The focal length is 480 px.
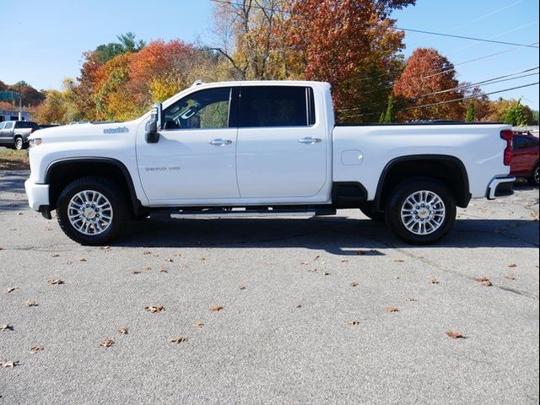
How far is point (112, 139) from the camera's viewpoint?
6.59m

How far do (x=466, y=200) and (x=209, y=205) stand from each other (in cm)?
360

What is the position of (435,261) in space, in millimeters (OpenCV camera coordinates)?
(2061, 739, 6016)

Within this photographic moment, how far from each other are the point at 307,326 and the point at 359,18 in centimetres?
2033

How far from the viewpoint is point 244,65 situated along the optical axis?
29.5 metres

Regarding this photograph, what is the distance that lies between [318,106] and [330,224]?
8.41ft

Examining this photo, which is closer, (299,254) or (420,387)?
(420,387)

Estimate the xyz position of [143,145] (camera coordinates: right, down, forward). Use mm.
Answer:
(-1709, -772, 6559)

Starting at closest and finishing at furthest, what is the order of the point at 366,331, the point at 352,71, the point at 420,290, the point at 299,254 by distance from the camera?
the point at 366,331 → the point at 420,290 → the point at 299,254 → the point at 352,71

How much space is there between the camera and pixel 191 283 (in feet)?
16.9

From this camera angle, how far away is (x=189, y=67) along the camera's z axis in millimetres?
35000

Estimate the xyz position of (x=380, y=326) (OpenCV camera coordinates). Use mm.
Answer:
(910, 1029, 4000)

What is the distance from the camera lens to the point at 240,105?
6820 millimetres

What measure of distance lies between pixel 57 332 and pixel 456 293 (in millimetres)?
3691

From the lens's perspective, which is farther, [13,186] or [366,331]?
[13,186]

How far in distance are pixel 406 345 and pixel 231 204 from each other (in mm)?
3674

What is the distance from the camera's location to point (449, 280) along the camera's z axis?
525cm

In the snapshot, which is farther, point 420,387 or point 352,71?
point 352,71

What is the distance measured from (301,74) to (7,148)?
2374 cm

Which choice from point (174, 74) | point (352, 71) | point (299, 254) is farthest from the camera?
point (174, 74)

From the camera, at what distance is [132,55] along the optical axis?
57312 millimetres

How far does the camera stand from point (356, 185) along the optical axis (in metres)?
6.69

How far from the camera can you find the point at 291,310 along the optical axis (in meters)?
4.38
